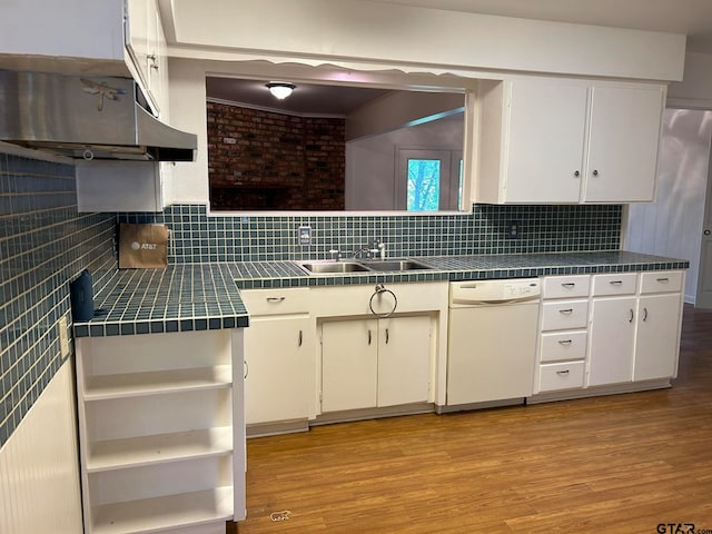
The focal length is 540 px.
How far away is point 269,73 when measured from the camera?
3227 mm

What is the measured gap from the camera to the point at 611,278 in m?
3.49

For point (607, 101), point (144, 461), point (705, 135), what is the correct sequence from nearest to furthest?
point (144, 461)
point (607, 101)
point (705, 135)

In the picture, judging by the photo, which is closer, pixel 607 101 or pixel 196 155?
pixel 196 155

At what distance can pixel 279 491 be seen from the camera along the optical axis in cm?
248

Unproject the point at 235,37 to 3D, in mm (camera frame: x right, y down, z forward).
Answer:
(-636, -1210, 2840)

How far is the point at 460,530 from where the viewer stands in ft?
7.25

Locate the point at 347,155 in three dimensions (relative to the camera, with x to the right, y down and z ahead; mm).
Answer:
(-111, -1487, 7176)

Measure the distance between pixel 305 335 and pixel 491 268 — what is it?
3.90 feet

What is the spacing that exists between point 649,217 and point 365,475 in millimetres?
5540

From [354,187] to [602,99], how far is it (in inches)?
157

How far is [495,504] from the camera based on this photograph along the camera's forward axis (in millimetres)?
2389

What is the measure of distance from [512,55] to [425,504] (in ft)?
8.51

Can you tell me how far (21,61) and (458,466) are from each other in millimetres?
2455

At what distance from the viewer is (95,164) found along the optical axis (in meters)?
2.25

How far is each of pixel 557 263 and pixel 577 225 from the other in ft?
2.39

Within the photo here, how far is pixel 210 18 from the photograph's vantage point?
279 centimetres

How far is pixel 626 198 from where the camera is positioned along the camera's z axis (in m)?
3.75

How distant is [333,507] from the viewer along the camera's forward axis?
235 cm

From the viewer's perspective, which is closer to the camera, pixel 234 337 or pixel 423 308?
pixel 234 337

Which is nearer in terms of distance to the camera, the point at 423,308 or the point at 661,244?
the point at 423,308

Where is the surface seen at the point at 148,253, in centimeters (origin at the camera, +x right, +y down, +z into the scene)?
(-116, -8, 303)

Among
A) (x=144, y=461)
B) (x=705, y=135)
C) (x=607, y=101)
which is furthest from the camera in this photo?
(x=705, y=135)
